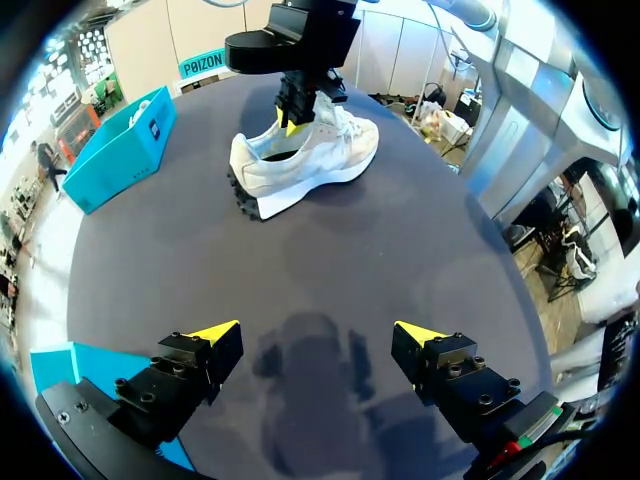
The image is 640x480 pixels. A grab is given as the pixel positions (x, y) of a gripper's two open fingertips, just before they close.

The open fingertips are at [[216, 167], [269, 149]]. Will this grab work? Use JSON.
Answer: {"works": true}

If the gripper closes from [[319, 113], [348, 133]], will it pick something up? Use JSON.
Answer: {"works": true}

